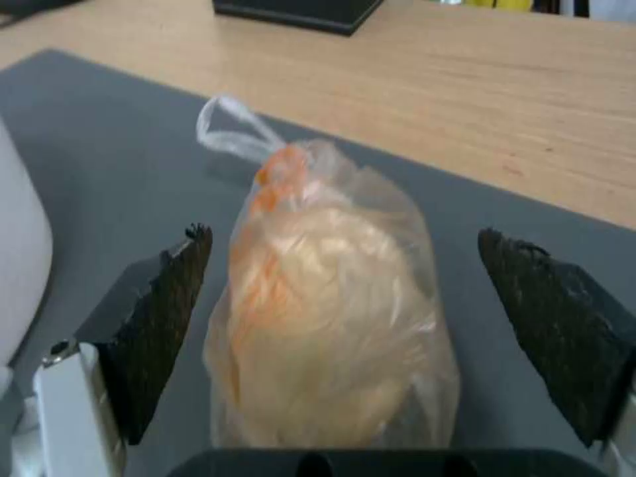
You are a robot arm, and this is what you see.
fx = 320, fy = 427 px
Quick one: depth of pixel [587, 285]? 86 millimetres
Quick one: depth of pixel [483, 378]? 134 millimetres
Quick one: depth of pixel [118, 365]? 73 millimetres
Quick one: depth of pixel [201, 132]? 249 millimetres
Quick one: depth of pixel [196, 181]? 222 millimetres
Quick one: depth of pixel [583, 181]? 198 millimetres
